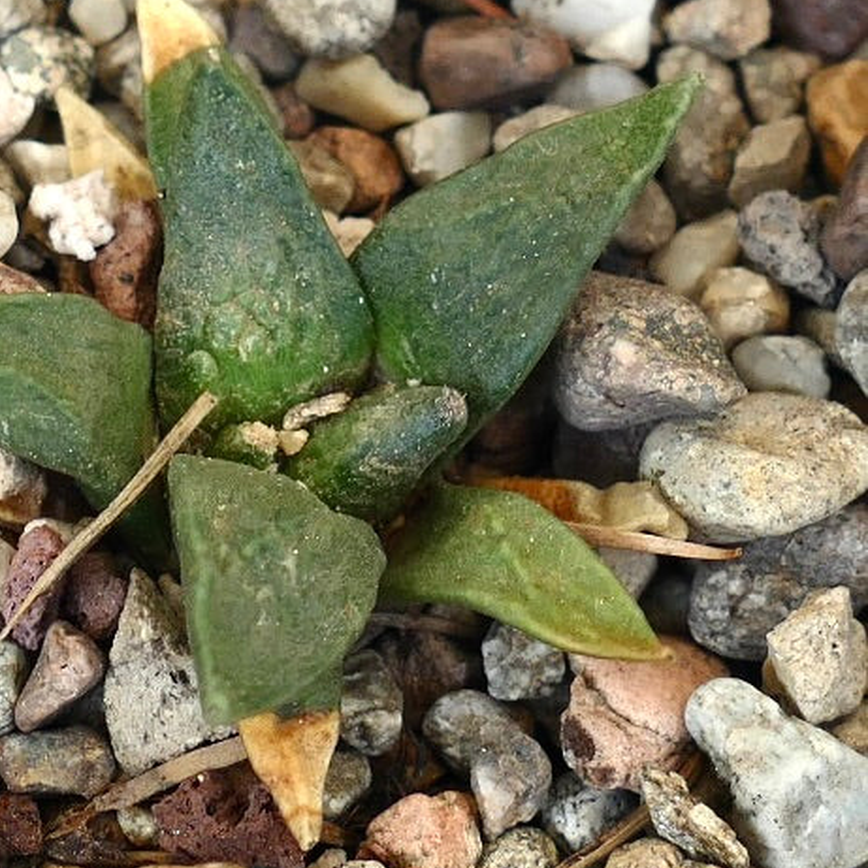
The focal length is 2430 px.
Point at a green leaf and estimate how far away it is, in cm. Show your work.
Location: (243, 255)
Opposite edges: (194, 55), (281, 413)
Span in the image = sqrt((281 - 194)^2 + (413 - 55)^2) = 368 px
Physical span ≈ 2.5 cm
Depth = focal length * physical span / span in the image = 2430 * 2.5 / 368 = 16.5 cm
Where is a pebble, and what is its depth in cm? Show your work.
Location: (153, 684)
Opposite edges: (144, 573), (159, 763)
Span in the image = sqrt((159 - 144)^2 + (763 - 573)^2) = 191 px
Physical span ≈ 1.3 cm
Depth = focal length * physical span / span in the image = 2430 * 1.3 / 191 = 16.5 cm
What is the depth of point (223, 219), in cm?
16.2
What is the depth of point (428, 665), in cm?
17.3
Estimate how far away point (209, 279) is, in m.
0.162
